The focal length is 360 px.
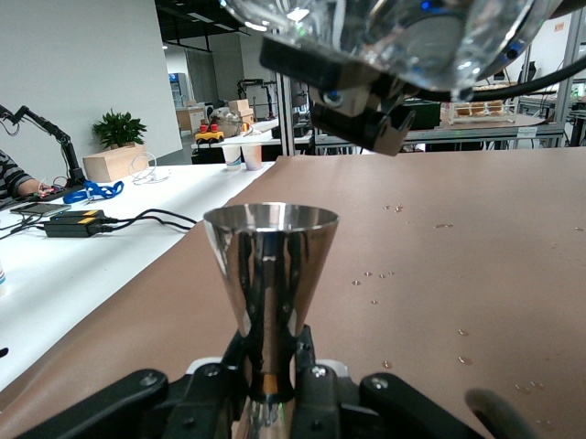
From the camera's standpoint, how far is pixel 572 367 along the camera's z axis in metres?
0.305

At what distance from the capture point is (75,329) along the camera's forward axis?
40.9 cm

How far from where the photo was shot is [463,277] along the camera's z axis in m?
0.455

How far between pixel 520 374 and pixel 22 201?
1.277 metres

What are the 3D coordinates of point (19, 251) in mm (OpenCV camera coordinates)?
(-541, 54, 688)

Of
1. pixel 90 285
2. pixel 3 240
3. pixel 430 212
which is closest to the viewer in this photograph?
pixel 90 285

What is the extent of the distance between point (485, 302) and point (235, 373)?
36.8 centimetres

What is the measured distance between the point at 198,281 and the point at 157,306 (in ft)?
0.230

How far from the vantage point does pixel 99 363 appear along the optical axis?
35.2cm

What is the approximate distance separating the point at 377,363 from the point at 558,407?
13.8 cm

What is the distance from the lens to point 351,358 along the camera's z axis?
33.5 cm

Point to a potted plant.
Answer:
(118, 129)

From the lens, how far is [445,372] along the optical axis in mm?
310

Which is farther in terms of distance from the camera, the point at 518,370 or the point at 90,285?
the point at 90,285

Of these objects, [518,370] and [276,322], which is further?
[518,370]

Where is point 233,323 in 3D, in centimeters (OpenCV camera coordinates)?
(-7.0, 11.4, 40.2)

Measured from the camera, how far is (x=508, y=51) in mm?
180

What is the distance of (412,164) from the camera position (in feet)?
3.585
